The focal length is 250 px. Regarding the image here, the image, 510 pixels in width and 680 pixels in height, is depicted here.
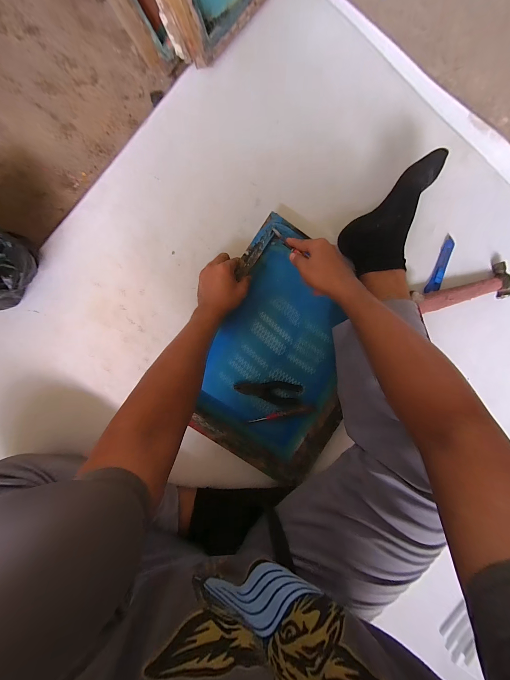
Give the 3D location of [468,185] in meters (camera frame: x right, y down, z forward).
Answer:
(0.470, -0.341, 0.554)

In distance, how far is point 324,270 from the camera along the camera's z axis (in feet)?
1.333

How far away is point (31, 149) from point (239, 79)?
0.452 metres

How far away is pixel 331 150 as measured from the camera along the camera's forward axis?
20.83 inches

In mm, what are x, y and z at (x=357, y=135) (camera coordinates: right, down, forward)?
(217, -432, 531)

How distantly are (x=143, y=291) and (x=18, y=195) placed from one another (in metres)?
0.334

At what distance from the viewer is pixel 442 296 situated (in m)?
0.548

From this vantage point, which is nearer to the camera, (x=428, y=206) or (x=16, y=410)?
(x=16, y=410)

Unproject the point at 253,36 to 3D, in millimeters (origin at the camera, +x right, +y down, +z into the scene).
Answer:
(-3, -623, 516)

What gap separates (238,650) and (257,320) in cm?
45.6

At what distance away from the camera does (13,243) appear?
41.6 cm

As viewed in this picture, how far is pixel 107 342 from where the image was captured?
0.515 m

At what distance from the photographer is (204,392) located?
518 millimetres

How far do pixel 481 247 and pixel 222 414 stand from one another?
0.698 metres

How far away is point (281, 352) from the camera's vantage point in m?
0.561

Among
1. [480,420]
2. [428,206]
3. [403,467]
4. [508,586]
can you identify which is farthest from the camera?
[428,206]

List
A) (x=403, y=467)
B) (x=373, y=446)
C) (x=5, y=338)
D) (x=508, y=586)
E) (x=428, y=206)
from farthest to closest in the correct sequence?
(x=428, y=206)
(x=5, y=338)
(x=373, y=446)
(x=403, y=467)
(x=508, y=586)

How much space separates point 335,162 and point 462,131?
0.300 m

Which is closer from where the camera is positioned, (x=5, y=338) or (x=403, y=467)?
(x=403, y=467)

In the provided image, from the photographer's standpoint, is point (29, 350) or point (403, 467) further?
point (29, 350)

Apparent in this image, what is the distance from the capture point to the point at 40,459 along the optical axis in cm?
44.2

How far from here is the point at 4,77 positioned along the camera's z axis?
50.5cm

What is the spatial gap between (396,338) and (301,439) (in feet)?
1.067
